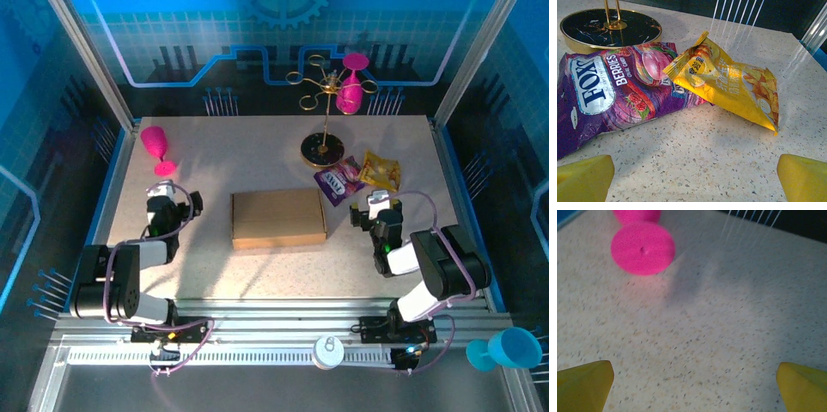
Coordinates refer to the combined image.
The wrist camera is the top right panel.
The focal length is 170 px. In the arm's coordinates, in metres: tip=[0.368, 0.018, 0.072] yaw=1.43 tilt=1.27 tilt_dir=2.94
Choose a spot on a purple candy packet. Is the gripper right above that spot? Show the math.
Purple candy packet: at (607, 92)
Going straight down, the gripper lands at: (681, 196)
Gap right in the image ≈ -0.080 m
Gap up in the image ≈ 0.079 m
Image right, in the arm's axes = (cos(yaw), sin(yaw)) = (cos(1.43), sin(1.43)) = (0.140, 0.990)
Image up, in the arm's axes = (-sin(yaw), cos(yaw)) = (-0.990, 0.140)
Move = gap right × image right + gap up × image up = -0.080 × (0.140, 0.990) + 0.079 × (-0.990, 0.140) = (-0.089, -0.068) m
Target = tip + move = (0.368, 0.018) + (-0.089, -0.068) = (0.279, -0.050) m
Distance to move = √((-0.089)² + (-0.068)²) = 0.112 m
Lined up (within 0.02 m)? 0.112 ≥ 0.02, so no
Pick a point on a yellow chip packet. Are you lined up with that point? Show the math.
Yellow chip packet: at (730, 86)
Going straight down, the gripper lands at: (681, 196)
Gap right in the image ≈ 0.048 m
Gap up in the image ≈ 0.111 m
Image right, in the arm's axes = (cos(yaw), sin(yaw)) = (cos(1.43), sin(1.43)) = (0.140, 0.990)
Image up, in the arm's axes = (-sin(yaw), cos(yaw)) = (-0.990, 0.140)
Move = gap right × image right + gap up × image up = 0.048 × (0.140, 0.990) + 0.111 × (-0.990, 0.140) = (-0.103, 0.063) m
Target = tip + move = (0.368, 0.018) + (-0.103, 0.063) = (0.265, 0.081) m
Distance to move = √((-0.103)² + 0.063²) = 0.121 m
Lined up (within 0.02 m)? 0.121 ≥ 0.02, so no
